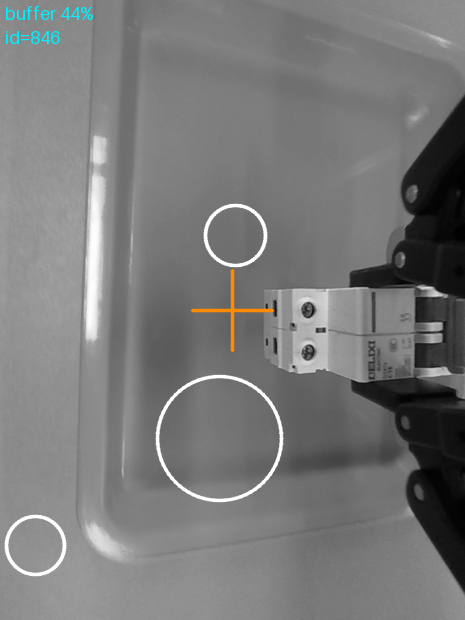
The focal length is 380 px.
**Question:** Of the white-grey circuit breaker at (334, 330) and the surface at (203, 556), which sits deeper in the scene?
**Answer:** surface at (203, 556)

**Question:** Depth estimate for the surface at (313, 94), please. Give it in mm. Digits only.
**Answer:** 252

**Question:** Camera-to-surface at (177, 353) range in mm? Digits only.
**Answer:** 232

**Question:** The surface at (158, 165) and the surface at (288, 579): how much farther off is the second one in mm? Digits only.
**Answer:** 43

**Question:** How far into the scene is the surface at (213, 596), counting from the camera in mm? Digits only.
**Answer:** 248

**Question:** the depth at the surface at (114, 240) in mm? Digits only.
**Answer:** 201

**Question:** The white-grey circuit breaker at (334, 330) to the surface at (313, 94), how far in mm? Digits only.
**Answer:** 183

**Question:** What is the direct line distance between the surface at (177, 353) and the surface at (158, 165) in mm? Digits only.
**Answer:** 114

